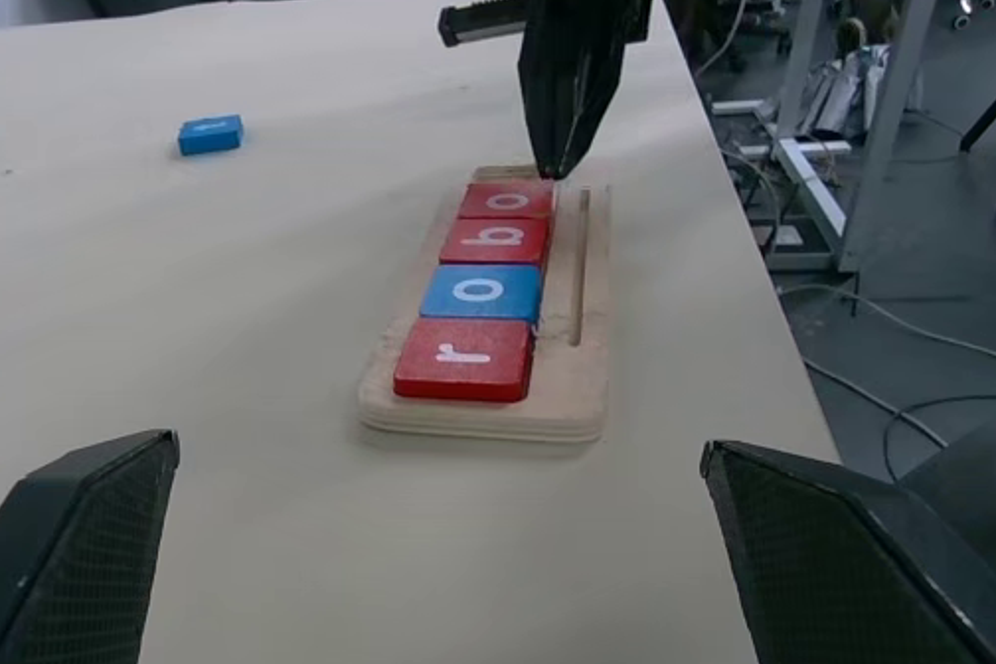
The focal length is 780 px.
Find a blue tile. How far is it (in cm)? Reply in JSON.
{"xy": [493, 291], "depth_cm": 21.9}
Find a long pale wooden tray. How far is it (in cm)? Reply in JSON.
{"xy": [564, 408], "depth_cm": 18.1}
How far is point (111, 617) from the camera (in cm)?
7.7
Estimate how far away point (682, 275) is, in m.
0.236
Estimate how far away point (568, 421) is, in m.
0.178
